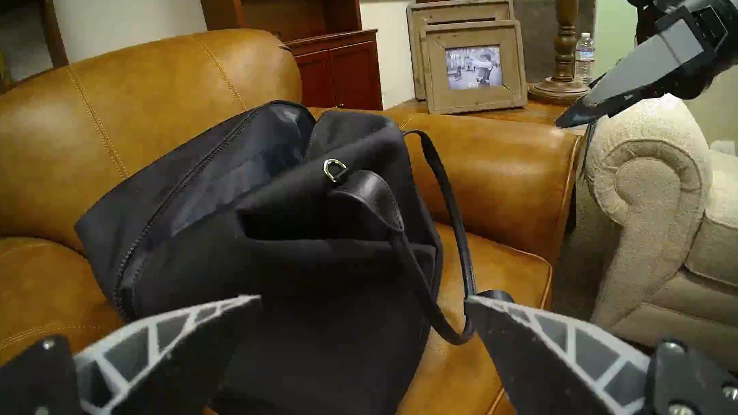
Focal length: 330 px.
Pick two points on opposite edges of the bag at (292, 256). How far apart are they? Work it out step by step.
Real size ≈ 33.9 cm
Edges: (187, 142), (409, 383)
Size in pixels = √((409 − 187)² + (383 − 142)²) = 328 px
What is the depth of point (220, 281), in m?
0.21
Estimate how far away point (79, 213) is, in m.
0.51
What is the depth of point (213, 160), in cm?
32.1
